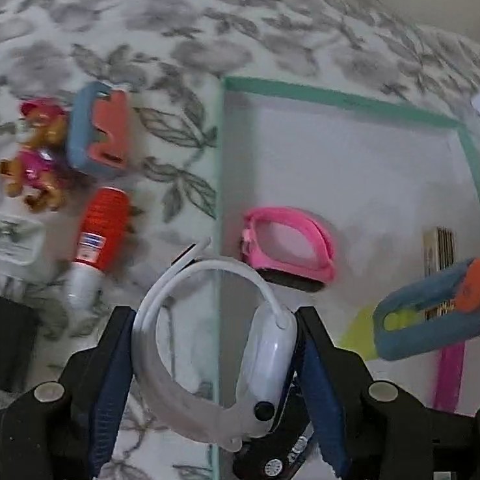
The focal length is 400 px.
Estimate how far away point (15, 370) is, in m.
0.18
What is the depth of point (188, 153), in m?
0.29
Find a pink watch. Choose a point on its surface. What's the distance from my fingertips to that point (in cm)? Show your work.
Where the fingertips would meet: pixel (210, 318), depth ≈ 13.1 cm
Pink watch: pixel (301, 277), depth ≈ 23.3 cm
Forward = object depth - fingertip depth = 23.3 - 13.1 = 10.2 cm
Right of the fingertips ≈ 5.4 cm
Down from the fingertips ≈ 0.3 cm
Distance = sqrt(forward^2 + right^2 + down^2) = sqrt(10.2^2 + 5.4^2 + 0.3^2) = 11.5 cm
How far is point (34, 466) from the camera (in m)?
0.05
